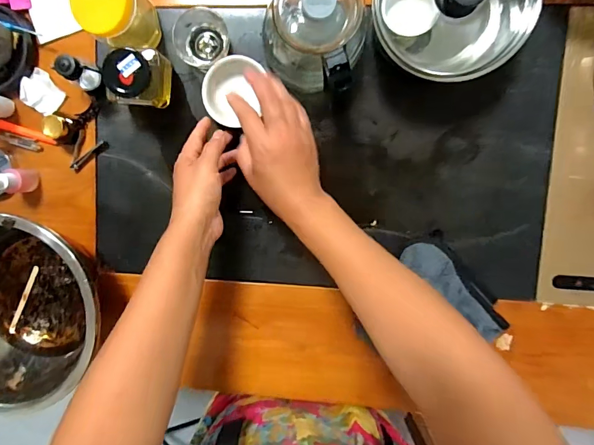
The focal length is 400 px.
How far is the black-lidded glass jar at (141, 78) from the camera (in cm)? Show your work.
Opposite edges: (102, 78), (172, 78)
Actual size ≈ 8.9 cm
Size in the image = 172 - 102 = 70 px
Depth = focal length * actual size / size in the image = 400 * 8.9 / 70 = 50.9 cm
